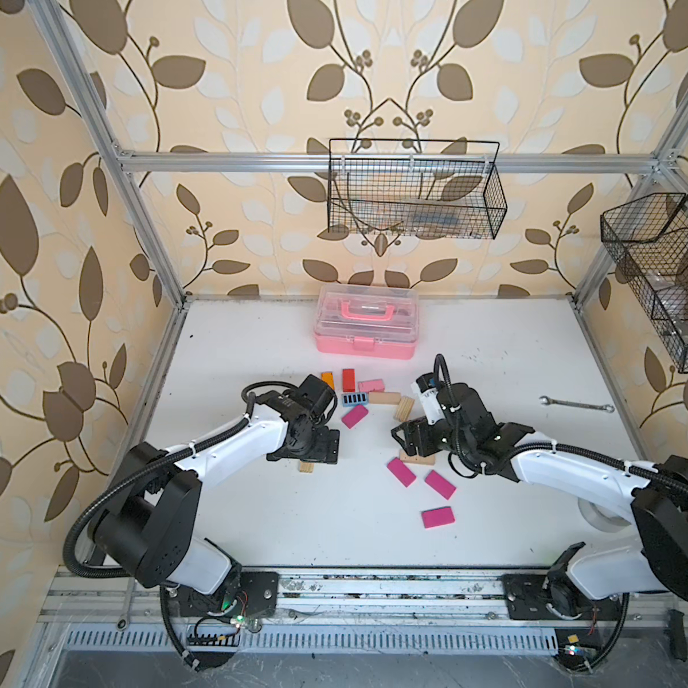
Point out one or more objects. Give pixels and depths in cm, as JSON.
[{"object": "wooden block horizontal", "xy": [381, 397], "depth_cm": 101.6}, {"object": "pink plastic storage box", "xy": [371, 321], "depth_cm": 101.6}]
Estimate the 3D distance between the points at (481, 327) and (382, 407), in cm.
37.6
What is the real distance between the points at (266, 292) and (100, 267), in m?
0.447
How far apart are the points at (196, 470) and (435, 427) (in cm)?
44.3
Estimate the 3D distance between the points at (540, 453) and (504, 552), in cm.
34.3
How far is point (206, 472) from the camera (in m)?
0.475
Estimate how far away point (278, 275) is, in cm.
120.5
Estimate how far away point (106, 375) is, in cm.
93.6
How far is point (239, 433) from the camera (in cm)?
54.8
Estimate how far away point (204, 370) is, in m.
1.083
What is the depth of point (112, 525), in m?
0.452
